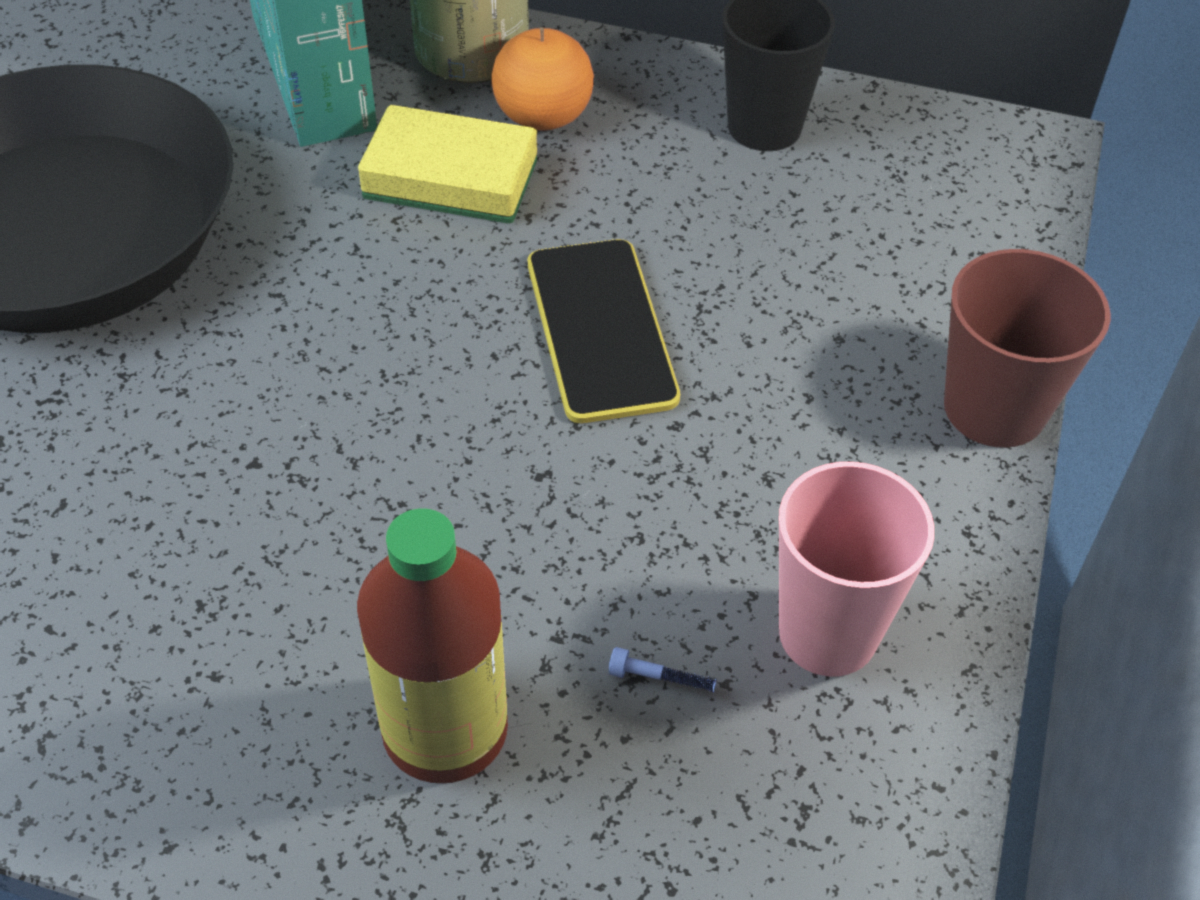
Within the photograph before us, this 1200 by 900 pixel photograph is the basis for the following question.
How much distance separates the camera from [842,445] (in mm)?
924

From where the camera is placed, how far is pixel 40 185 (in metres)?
1.050

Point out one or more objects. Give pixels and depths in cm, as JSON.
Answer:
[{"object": "bottle", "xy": [434, 651], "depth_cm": 68.4}, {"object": "sponge", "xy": [449, 164], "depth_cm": 103.3}]

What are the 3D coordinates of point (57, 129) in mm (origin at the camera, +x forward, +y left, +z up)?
(1080, 385, 227)

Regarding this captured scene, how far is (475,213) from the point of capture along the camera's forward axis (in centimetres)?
103.9

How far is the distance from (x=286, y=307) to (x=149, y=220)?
0.127 metres

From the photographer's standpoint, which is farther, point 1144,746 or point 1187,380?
point 1187,380

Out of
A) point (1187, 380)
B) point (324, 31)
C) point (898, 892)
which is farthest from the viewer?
point (1187, 380)

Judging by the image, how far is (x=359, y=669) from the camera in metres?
0.821

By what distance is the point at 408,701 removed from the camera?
2.350 feet

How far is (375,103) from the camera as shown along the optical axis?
1.118m

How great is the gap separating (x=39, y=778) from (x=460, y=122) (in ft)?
1.715

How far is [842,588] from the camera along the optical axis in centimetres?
73.8

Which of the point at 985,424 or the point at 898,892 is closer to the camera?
the point at 898,892

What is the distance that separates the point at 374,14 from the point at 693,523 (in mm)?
537

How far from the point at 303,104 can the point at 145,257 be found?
15.6cm

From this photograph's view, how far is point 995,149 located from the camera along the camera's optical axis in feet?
3.601

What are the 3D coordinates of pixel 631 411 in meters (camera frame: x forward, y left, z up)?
(0.930, -0.019, 0.024)
